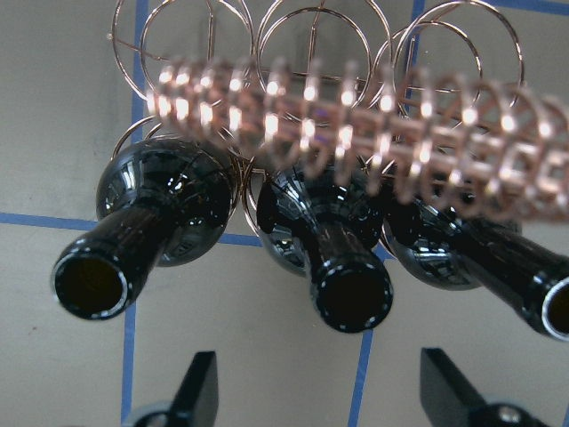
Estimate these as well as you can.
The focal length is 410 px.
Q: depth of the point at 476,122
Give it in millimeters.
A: 68
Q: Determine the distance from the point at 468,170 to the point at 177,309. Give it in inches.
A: 15.0
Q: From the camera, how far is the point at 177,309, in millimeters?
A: 409
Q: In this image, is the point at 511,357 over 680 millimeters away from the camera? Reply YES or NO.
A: NO.
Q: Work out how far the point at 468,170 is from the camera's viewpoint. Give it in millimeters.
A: 69
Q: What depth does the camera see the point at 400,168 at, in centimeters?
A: 7.0
